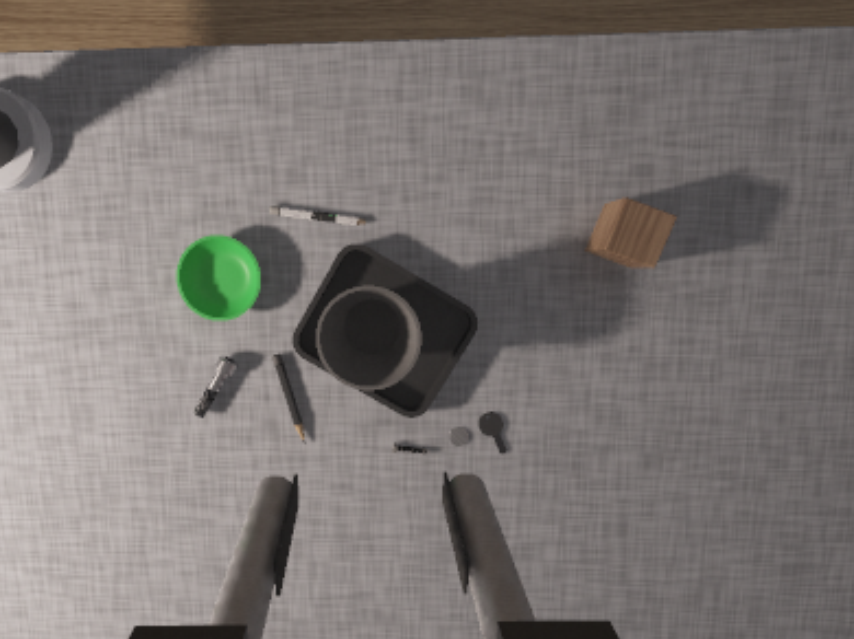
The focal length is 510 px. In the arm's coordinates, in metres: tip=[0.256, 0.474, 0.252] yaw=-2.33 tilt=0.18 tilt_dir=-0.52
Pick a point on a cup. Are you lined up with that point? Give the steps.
Cup: pixel (368, 338)
Spot straight below the gripper: (383, 338)
Error right in the picture ≈ -0.013 m
Error up in the picture ≈ 0.001 m
Picture right, in the arm's axes = (cos(yaw), sin(yaw)) = (cos(-2.33), sin(-2.33)) = (-0.688, -0.725)
Picture up, in the arm's axes = (-sin(yaw), cos(yaw)) = (0.725, -0.688)
Move = error right * picture right + error up * picture up = -0.013 * (-0.688, -0.725) + 0.001 * (0.725, -0.688) = (0.010, 0.009) m
Target = tip + move = (0.256, 0.474) + (0.010, 0.009) = (0.266, 0.483) m
Distance to move = sqrt(0.010^2 + 0.009^2) = 0.013 m
Lined up (within 0.02 m)? 0.013 < 0.02, so yes
